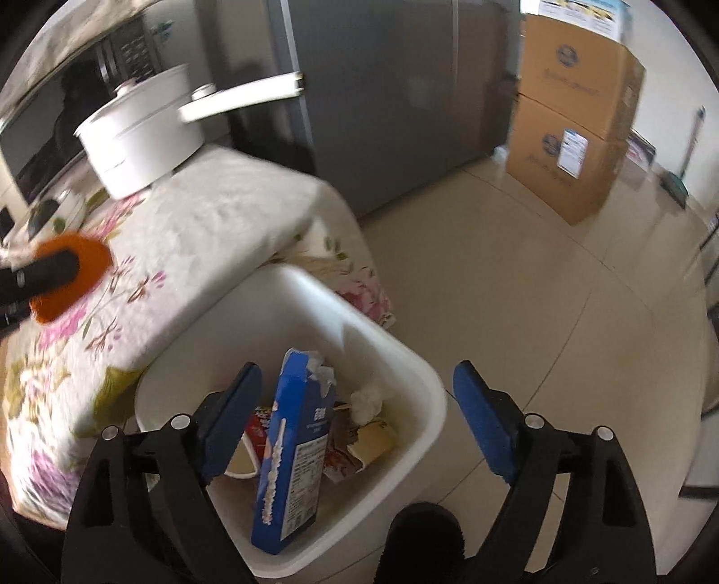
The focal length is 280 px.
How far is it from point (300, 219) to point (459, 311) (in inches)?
15.28

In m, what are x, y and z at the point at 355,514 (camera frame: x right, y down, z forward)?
(-0.002, 0.146, 0.140)

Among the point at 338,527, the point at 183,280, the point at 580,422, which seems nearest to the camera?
the point at 338,527

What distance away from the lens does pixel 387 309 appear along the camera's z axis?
42.8 centimetres

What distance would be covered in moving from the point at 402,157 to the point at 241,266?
19.67 inches

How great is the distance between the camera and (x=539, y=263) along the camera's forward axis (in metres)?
0.57

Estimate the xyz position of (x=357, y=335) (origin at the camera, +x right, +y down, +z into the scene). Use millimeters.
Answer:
(-2, 37, 237)

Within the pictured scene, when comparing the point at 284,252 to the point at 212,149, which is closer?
the point at 284,252

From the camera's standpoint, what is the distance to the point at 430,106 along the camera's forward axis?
519mm

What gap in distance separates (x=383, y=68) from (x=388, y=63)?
0.062 feet

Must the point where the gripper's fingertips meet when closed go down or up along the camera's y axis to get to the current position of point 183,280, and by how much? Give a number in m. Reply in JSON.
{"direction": "up", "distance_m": 0.047}

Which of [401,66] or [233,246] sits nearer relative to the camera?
[233,246]

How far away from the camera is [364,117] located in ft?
1.45

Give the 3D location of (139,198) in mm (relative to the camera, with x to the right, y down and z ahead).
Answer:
(-361, -156, 328)

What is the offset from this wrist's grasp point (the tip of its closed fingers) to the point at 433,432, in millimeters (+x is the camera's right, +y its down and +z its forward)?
(50, 59, 39)

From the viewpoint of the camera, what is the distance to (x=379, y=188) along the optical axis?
59.5 centimetres

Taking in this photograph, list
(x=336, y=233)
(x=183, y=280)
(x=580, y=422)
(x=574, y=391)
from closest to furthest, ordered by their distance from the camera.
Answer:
(x=183, y=280) → (x=336, y=233) → (x=580, y=422) → (x=574, y=391)

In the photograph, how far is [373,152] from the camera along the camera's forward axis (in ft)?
1.69

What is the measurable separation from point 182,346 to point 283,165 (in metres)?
0.48

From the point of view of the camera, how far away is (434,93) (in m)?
0.50

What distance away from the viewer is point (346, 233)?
294mm

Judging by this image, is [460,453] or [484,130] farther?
[484,130]

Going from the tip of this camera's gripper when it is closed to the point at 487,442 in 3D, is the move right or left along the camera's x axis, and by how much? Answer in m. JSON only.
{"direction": "right", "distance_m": 0.040}

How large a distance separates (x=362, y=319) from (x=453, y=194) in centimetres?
65.2

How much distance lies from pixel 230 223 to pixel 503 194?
786 mm

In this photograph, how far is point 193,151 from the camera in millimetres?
370

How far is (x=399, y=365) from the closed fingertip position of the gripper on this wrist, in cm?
8.9
